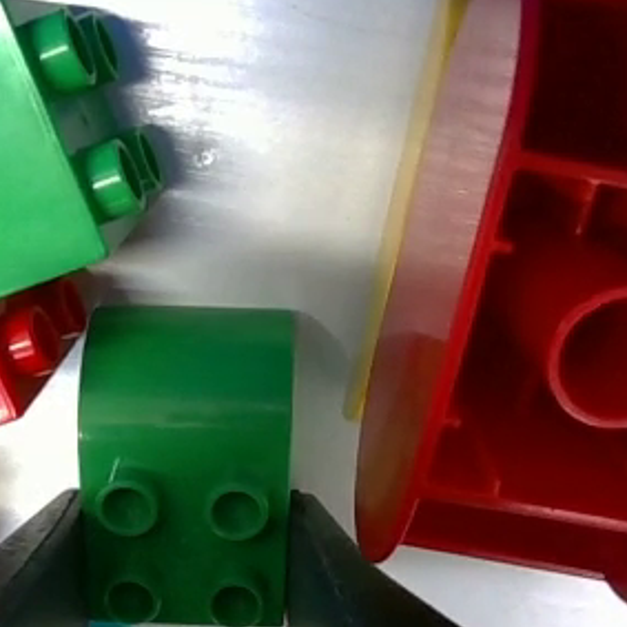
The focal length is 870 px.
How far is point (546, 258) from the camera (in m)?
0.080
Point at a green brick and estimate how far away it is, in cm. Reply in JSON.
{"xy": [184, 388], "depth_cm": 12.4}
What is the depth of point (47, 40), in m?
0.100
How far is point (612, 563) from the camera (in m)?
0.094
